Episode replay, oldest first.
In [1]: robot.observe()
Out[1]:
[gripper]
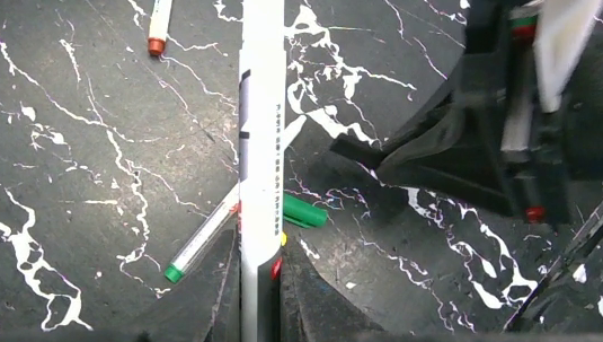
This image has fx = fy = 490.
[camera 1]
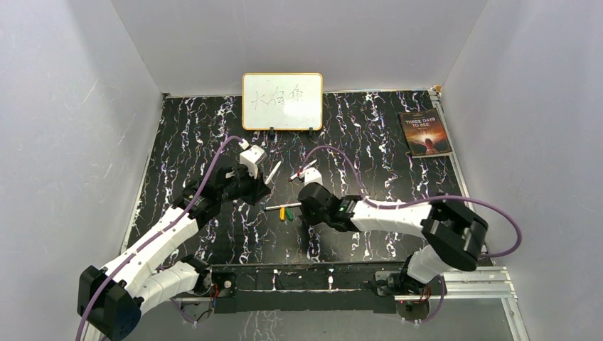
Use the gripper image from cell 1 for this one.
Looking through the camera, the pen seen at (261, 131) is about 0.10m away.
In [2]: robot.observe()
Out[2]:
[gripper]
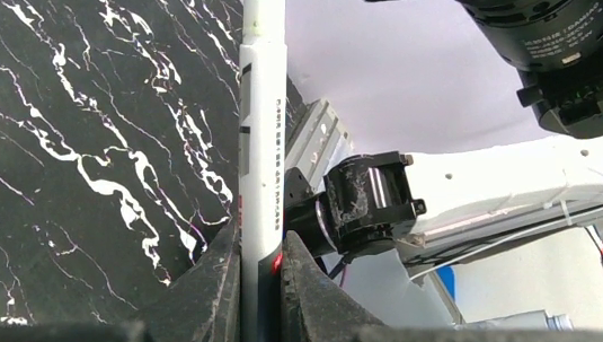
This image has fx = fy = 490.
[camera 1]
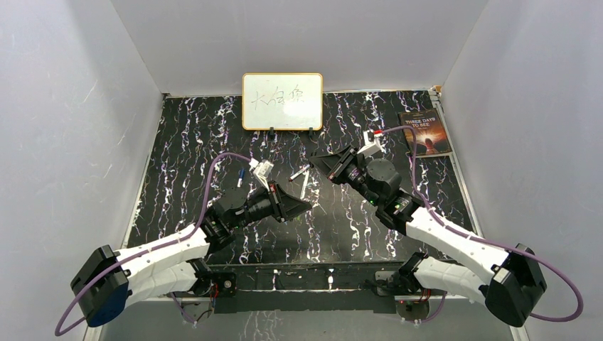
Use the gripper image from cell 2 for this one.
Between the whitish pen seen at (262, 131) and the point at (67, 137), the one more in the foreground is the whitish pen seen at (262, 131).
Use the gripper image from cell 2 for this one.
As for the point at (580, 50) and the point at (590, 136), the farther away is the point at (590, 136).
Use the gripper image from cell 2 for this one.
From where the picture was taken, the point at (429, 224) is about 0.45m away.
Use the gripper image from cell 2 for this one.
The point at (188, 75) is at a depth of 0.49m.
